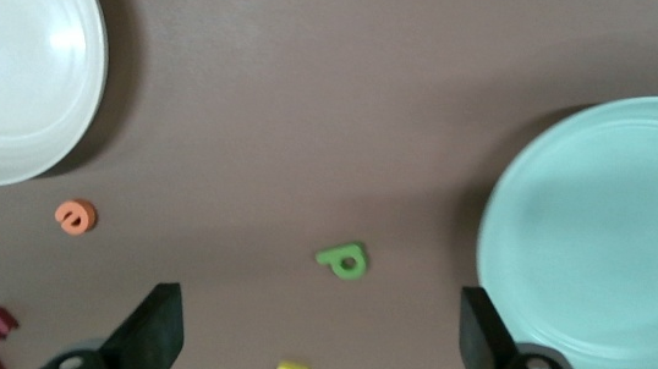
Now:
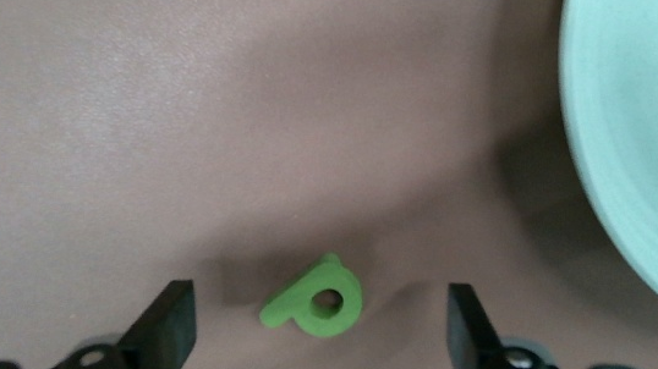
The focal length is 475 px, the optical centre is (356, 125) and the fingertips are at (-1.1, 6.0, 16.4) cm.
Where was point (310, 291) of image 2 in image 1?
[342, 255]
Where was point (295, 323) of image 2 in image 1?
[331, 267]
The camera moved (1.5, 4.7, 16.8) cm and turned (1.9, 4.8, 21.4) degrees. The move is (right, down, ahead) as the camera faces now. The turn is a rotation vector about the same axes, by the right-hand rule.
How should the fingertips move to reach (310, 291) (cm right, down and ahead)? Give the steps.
In image 1: (342, 255)
Lens distortion: small
Without the rotation = (342, 255) rotated by (-1.9, -4.8, -21.4) degrees = (355, 275)
Disparity in x = 355 − 310 = 45 px
Pixels from centre = 355 − 356 = -1 px
Depth = (focal length × move right − pixels from centre × move ahead) ÷ disparity = (475 × 1.5 − (-1) × 16.8) ÷ 45 = (712.5 − (-16.8)) ÷ 45 = 729.3 ÷ 45 = 16.2 cm
Right of the camera = (x − centre x) × depth ÷ focal length = (310 − 356) × 16.2 ÷ 475 = -1.6 cm
Down from the camera = (y − centre y) × depth ÷ focal length = (291 − 125) × 16.2 ÷ 475 = 5.7 cm
Offset = (right, down, depth) − fingertips = (-1.6, 5.7, 16.2) − (-1.1, 6.0, 16.4) = (-0.5, -0.3, -0.2) cm
Between the fingers? yes
